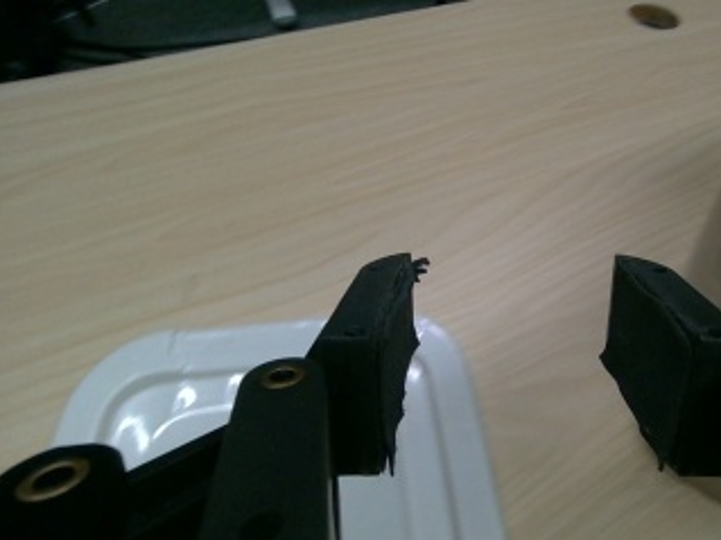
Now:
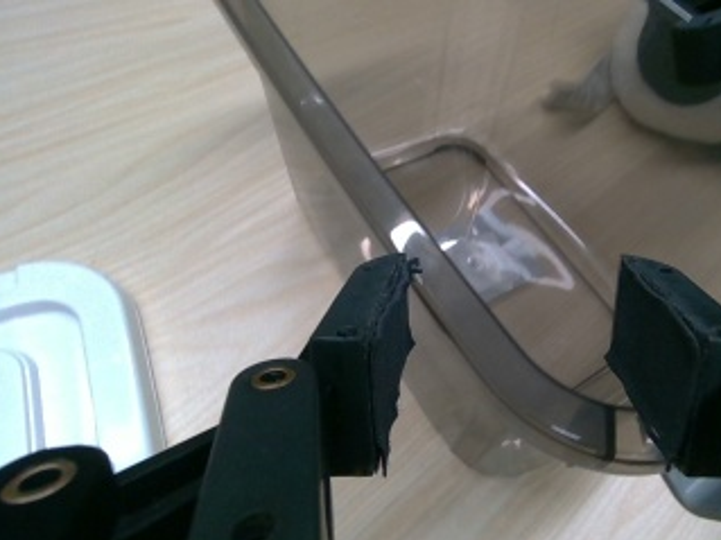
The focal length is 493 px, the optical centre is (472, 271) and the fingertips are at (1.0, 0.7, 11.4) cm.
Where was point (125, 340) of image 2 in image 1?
[470, 402]
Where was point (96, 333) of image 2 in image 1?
[445, 392]
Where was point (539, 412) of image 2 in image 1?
out of view
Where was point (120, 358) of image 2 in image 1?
[468, 422]
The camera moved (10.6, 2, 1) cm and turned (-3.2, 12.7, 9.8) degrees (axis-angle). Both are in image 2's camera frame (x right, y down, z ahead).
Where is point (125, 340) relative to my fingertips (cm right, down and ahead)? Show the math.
In image 1: (470, 402)
Lens distortion: small
Corrected for the turn = (470, 402) rotated by (3.2, -12.7, -9.8) degrees = (381, 383)
Shift in x = 381 - 125 = 256 px
Pixels from centre = 381 - 472 = -91 px
Depth = (focal length * move right - pixels from centre * move ahead) / shift = (493 * 10.6 - (-91) * 1) / 256 = (5225.8 - (-91)) / 256 = 5316.8 / 256 = 20.8 cm
Right of the camera ~ -14.8 cm
Down from the camera ~ 2.9 cm
Offset = (right, down, depth) - fingertips = (-14.8, 2.9, 20.8) - (1.0, 0.7, 11.4) = (-15.8, 2.2, 9.4) cm
If I closed now, would that point be between the fingertips? no
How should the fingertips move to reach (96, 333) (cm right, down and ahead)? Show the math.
In image 1: (445, 392)
Lens distortion: small
Corrected for the turn = (445, 392) rotated by (3.2, -12.7, -9.8) degrees = (353, 379)
Shift in x = 353 - 96 = 257 px
Pixels from centre = 353 - 472 = -119 px
Depth = (focal length * move right - pixels from centre * move ahead) / shift = (493 * 10.6 - (-119) * 1) / 257 = (5225.8 - (-119)) / 257 = 5344.8 / 257 = 20.8 cm
Right of the camera ~ -16.1 cm
Down from the camera ~ 2.6 cm
Offset = (right, down, depth) - fingertips = (-16.1, 2.6, 20.8) - (1.0, 0.7, 11.4) = (-17.1, 1.9, 9.4) cm
If I closed now, would that point be between the fingertips? no
